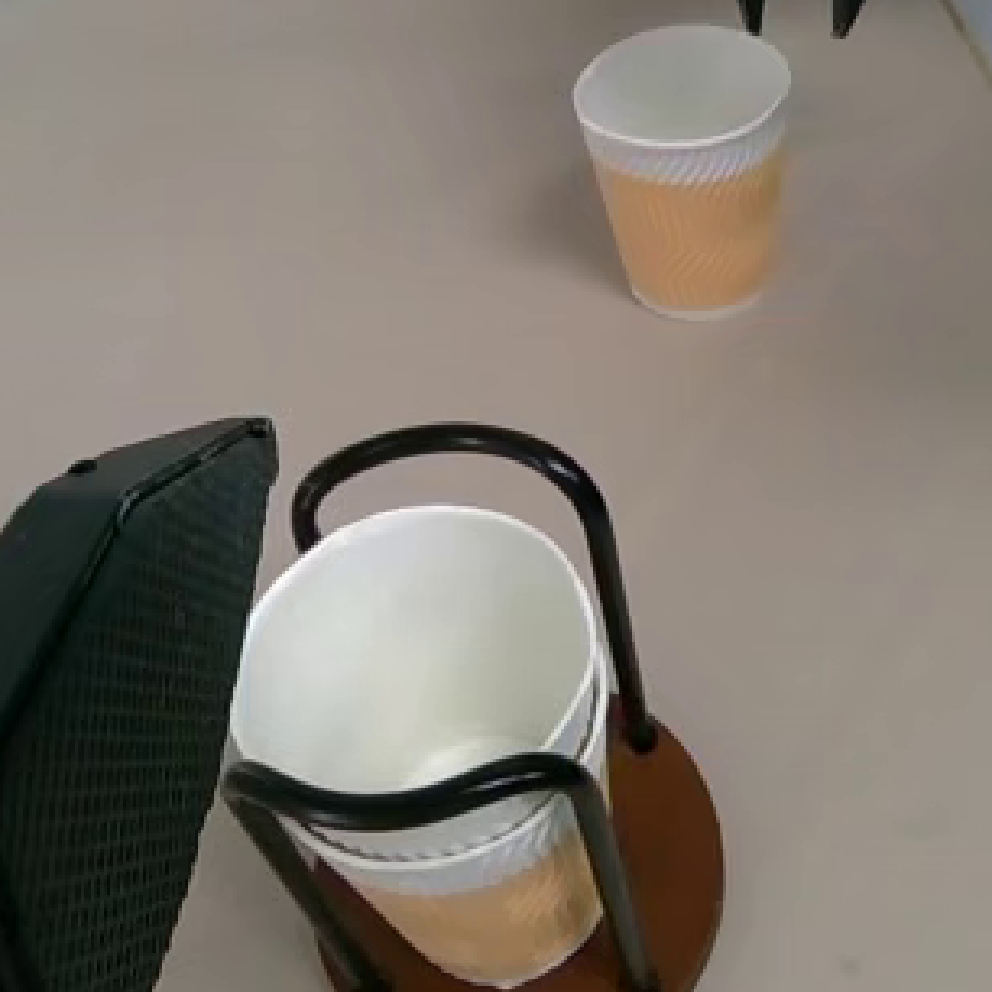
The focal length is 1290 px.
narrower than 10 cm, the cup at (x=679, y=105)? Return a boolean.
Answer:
true
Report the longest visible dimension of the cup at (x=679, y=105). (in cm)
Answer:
9.5 cm
